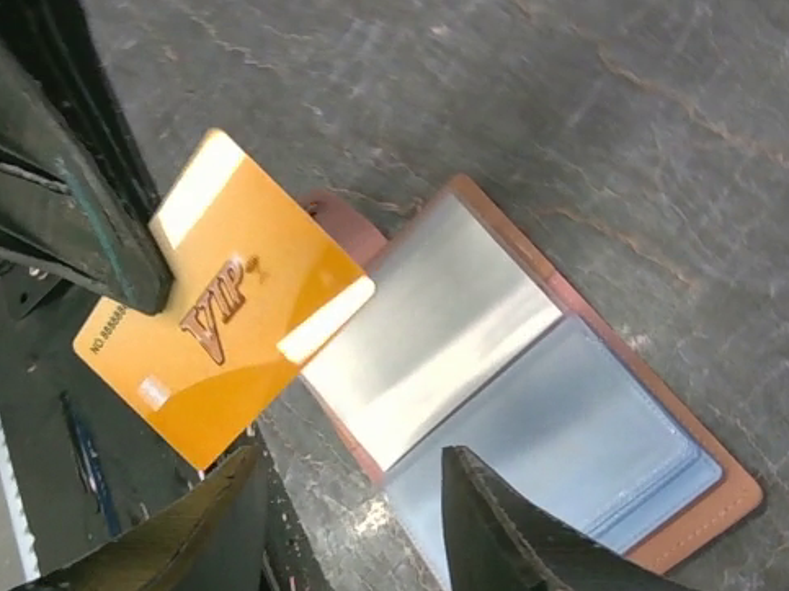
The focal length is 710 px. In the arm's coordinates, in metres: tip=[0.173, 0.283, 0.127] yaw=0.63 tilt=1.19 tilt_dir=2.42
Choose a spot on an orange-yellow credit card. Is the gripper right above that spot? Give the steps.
Orange-yellow credit card: at (201, 359)
Going straight down, the gripper lands at: (516, 498)
Offset right in the picture ≈ -0.050 m
Offset up in the picture ≈ 0.030 m
Picture right, in the arm's axes = (cos(yaw), sin(yaw)) = (cos(0.63), sin(0.63)) = (0.808, 0.589)
Picture up, in the arm's axes = (-sin(yaw), cos(yaw)) = (-0.589, 0.808)
Move = offset right · picture right + offset up · picture up = -0.050 · (0.808, 0.589) + 0.030 · (-0.589, 0.808) = (-0.058, -0.005) m
Goal = tip + move = (0.173, 0.283) + (-0.058, -0.005) = (0.115, 0.278) m
Length of the move = √((-0.058)² + (-0.005)²) = 0.058 m
Lined up (within 0.02 m)? 0.058 ≥ 0.02, so no
